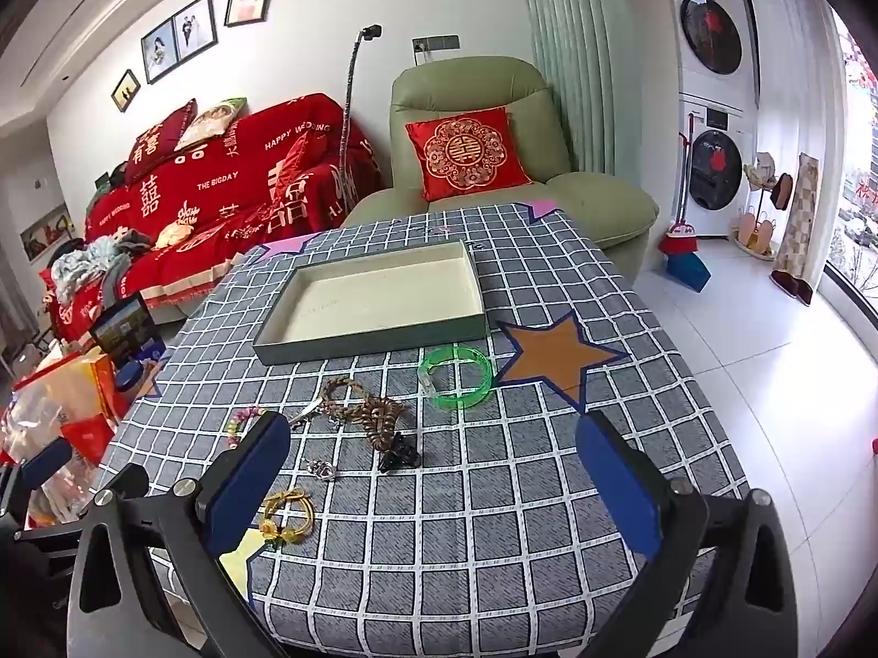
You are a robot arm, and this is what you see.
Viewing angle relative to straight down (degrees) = 51
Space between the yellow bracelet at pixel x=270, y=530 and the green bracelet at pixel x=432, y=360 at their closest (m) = 0.15
